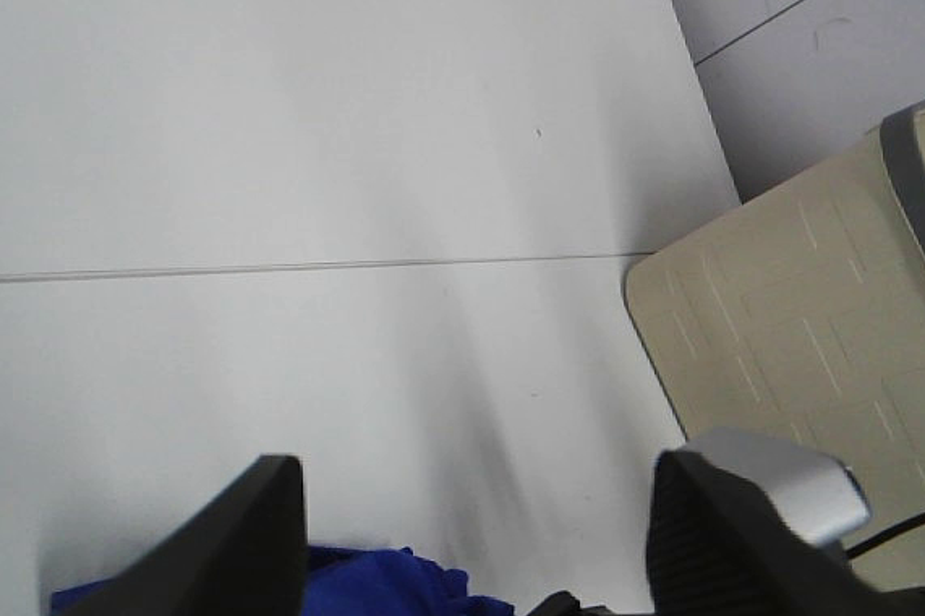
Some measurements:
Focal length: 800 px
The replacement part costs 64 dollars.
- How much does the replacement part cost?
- 64 dollars
- Depth estimate for the point at x=373, y=613, please. Answer in inches.
- around 12.4 inches
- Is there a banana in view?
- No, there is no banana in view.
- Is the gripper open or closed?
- The gripper is open.
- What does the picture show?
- A white surface with a seam across it, a bunched blue item at the bottom, a beige textured object on the right, and dark gripper fingers at the lower edge.
